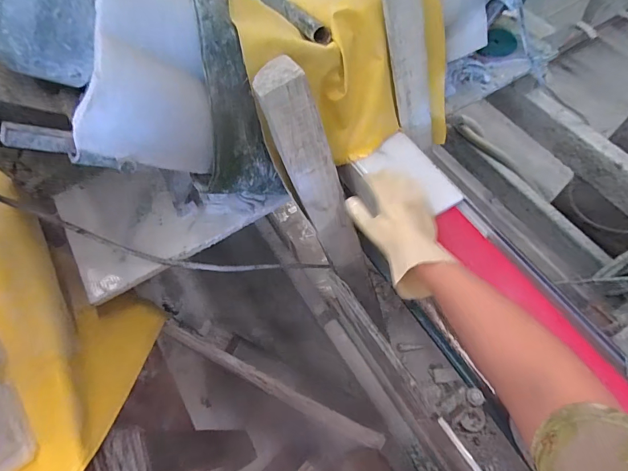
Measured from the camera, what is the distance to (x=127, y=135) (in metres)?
0.415

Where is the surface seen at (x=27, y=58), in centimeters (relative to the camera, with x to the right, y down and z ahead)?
(-27.9, -17.3, 37.5)

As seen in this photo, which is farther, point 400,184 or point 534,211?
point 534,211

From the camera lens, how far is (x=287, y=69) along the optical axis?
1.558 ft

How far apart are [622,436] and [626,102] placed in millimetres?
2172

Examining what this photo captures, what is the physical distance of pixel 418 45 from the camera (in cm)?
56.7

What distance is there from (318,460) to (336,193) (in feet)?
2.824

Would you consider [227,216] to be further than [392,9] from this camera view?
Yes

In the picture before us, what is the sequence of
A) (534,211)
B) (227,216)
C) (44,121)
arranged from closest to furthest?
(44,121) < (227,216) < (534,211)

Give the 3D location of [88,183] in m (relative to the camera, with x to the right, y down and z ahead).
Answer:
(-0.431, -0.099, 0.730)

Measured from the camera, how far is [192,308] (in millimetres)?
1327

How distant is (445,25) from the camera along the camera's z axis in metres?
0.581

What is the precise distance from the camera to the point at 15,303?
21.29 inches

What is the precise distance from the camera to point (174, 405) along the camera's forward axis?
2.982 feet

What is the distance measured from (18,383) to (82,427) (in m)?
0.107

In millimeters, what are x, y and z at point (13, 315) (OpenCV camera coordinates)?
(-425, 113, 537)

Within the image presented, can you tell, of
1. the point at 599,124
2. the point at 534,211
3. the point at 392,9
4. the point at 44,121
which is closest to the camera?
the point at 44,121

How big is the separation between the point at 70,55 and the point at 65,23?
0.102ft

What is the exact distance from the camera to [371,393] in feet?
3.386

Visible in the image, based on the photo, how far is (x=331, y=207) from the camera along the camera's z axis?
2.077 ft

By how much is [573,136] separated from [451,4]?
649 millimetres

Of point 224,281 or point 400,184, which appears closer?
point 400,184

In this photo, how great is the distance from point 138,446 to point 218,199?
1.282 feet
